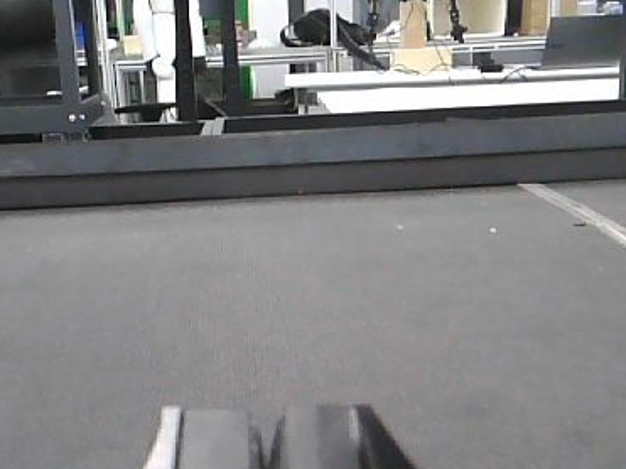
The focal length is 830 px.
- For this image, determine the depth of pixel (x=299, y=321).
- 64.5 centimeters
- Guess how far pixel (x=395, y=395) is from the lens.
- 52.3 centimeters
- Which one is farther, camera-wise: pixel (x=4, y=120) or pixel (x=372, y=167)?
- pixel (x=4, y=120)
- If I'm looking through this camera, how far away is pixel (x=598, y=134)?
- 109.2 centimeters
